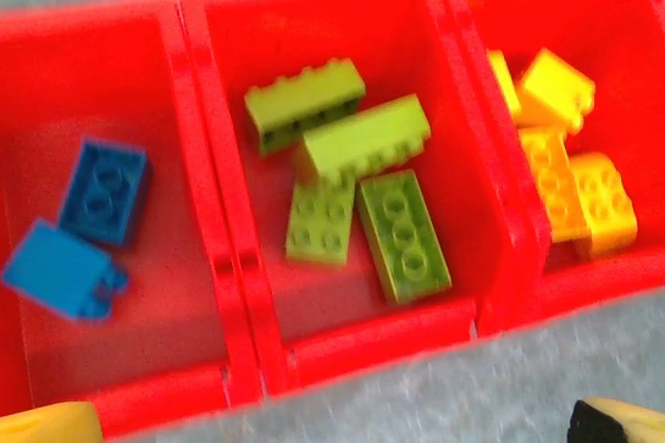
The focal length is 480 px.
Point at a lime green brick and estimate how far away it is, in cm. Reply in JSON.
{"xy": [410, 264], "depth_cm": 25.2}
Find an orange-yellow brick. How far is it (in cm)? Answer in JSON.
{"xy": [608, 210], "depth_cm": 27.5}
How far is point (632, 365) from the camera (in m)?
0.281
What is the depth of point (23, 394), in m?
0.223
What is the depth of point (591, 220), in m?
0.274
